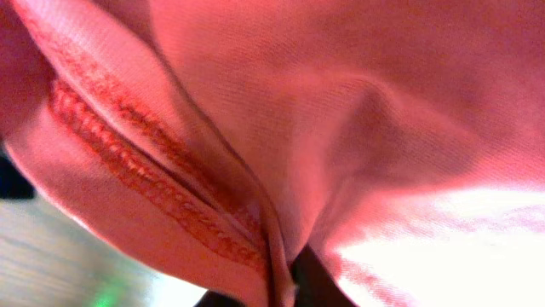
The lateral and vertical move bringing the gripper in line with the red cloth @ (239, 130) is 1 centimeter left and 4 centimeters up.
